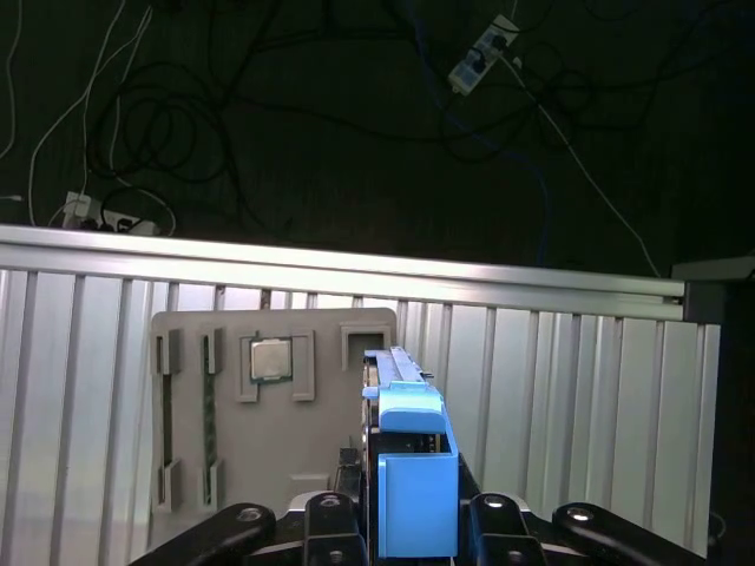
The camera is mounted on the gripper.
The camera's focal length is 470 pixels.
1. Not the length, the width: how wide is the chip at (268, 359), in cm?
3.3 centimetres
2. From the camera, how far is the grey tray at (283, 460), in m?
0.396 metres
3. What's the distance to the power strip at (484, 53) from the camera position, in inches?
49.7 inches
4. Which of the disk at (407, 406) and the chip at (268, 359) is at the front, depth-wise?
the disk
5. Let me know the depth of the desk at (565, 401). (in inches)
16.6 inches
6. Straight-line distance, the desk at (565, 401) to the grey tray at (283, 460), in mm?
255 millimetres
